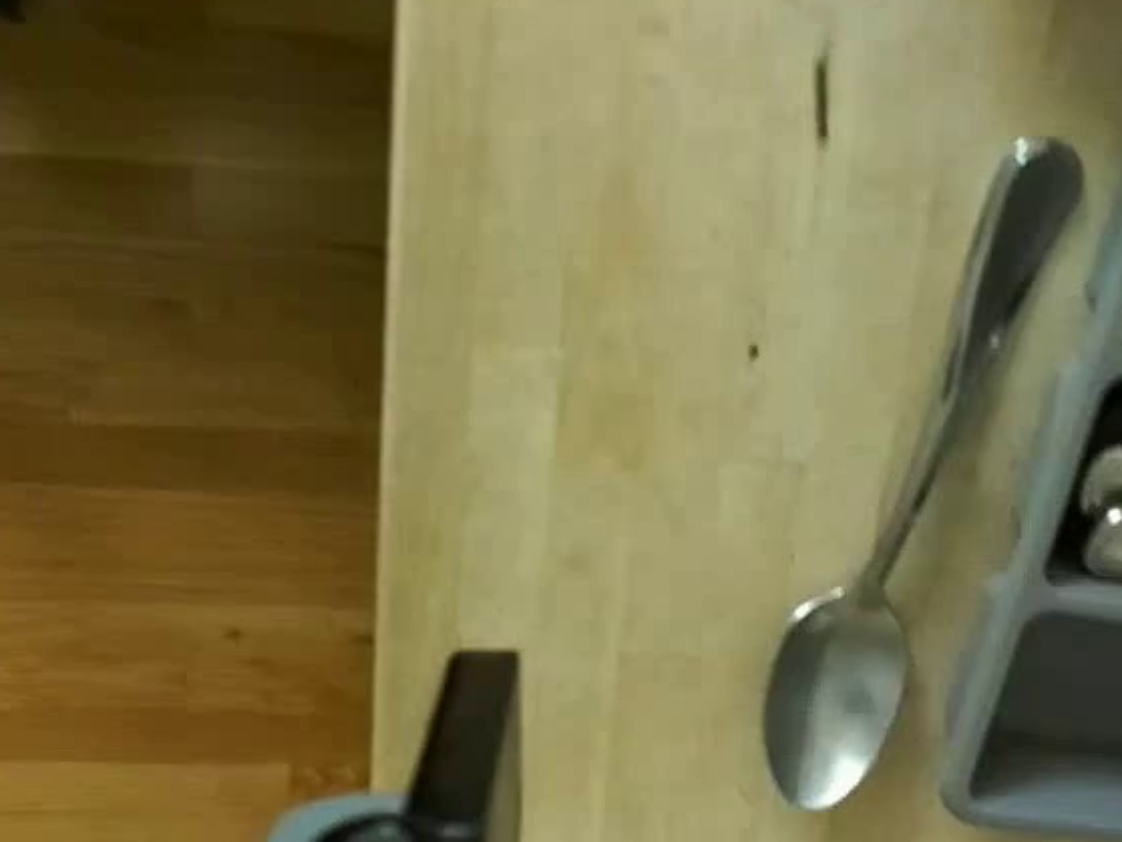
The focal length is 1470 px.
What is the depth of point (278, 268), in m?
1.237
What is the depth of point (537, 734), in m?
0.426
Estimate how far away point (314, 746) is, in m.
1.431
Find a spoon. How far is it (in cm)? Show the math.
Position in the image: (915, 489)
Endpoints: (794, 804), (1028, 139)
Apparent size = sqrt((1028 - 794)^2 + (804 - 139)^2) = 705 px
Physical size: about 19.4 cm
Distance = focal length * physical size / apparent size = 1470 * 19.4 / 705 = 40.5 cm
